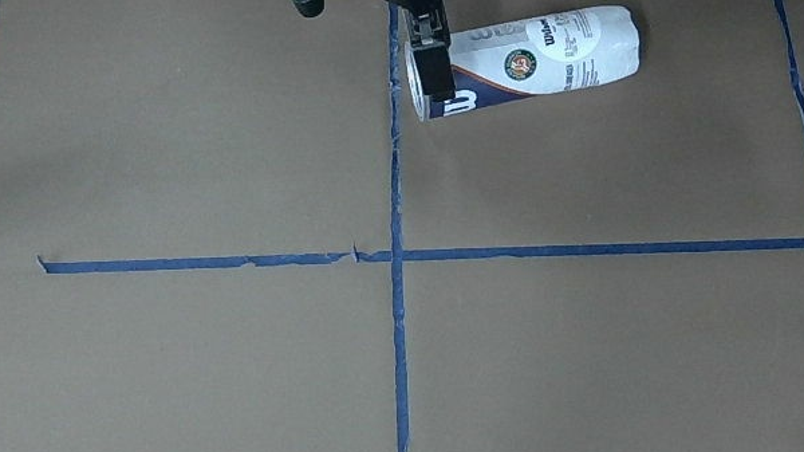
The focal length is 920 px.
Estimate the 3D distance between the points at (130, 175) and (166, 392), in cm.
20.3
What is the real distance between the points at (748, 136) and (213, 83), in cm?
52.0
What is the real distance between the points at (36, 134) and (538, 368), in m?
0.51
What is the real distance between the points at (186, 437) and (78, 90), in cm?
34.6
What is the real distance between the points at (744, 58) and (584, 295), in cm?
30.0
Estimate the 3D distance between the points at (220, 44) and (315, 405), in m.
0.36
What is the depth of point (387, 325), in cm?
81.0
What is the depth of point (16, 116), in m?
0.88
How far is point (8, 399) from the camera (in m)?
0.77
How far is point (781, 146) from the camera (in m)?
0.89
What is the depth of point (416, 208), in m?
0.85
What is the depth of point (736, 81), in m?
0.92
